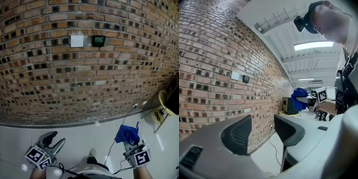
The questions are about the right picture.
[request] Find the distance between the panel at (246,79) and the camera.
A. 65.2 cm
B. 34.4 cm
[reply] A
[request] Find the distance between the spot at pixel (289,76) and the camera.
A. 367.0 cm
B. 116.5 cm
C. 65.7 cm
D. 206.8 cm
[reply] A
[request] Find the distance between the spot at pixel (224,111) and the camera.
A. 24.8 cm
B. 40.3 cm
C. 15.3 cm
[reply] B
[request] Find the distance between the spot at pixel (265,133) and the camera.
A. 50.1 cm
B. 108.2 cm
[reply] B
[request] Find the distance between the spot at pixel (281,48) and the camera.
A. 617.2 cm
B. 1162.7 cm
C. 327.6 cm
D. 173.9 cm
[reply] D
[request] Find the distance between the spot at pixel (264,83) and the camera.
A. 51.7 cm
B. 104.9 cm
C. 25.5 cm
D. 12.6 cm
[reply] B
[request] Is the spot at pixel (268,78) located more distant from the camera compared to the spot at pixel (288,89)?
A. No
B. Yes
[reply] A
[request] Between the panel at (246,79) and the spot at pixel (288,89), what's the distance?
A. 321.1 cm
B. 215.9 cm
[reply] A
